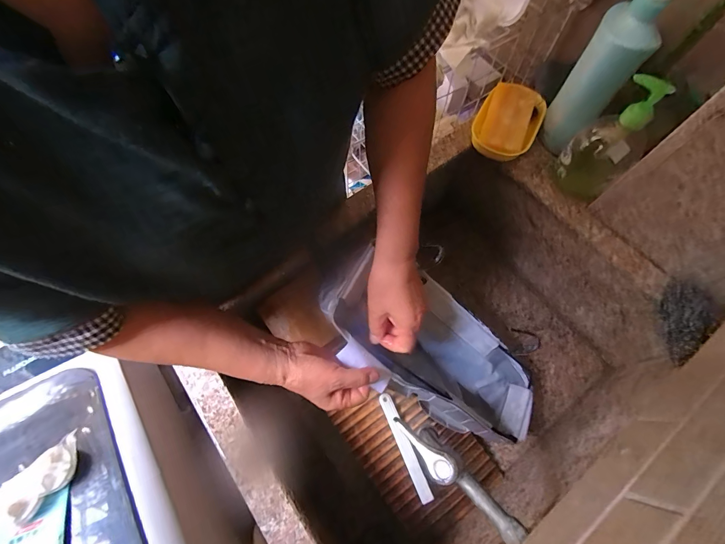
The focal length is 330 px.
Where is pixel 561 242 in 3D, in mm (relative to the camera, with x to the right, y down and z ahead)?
(326, -48, 552)

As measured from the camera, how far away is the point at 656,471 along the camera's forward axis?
226 millimetres

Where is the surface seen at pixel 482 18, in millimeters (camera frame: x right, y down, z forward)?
(159, -339, 450)

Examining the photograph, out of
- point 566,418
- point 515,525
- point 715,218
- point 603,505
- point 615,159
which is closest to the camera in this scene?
point 603,505

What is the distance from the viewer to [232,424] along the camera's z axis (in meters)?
0.389

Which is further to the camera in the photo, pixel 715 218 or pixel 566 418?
pixel 566 418

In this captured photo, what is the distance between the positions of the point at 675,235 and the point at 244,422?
58.6 cm

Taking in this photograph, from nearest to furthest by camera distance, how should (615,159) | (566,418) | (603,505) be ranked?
(603,505) → (615,159) → (566,418)

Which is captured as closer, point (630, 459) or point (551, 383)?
point (630, 459)

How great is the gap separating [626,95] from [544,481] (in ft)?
1.823

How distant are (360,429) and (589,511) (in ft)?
1.121

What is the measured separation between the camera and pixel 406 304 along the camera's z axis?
15.09 inches

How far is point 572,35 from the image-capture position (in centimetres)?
58.3

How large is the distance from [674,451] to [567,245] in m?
0.378

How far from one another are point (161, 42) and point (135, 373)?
1.198ft

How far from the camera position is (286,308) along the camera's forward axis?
21.58 inches

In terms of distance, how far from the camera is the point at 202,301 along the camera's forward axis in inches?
13.82

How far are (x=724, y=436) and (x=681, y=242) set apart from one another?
319mm

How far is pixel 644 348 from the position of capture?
0.553m

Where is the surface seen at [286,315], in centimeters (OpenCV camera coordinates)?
(-12.8, 7.3, 54.6)

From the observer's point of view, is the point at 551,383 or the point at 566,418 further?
the point at 551,383

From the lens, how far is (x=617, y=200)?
469 mm

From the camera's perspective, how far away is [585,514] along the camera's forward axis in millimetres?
238
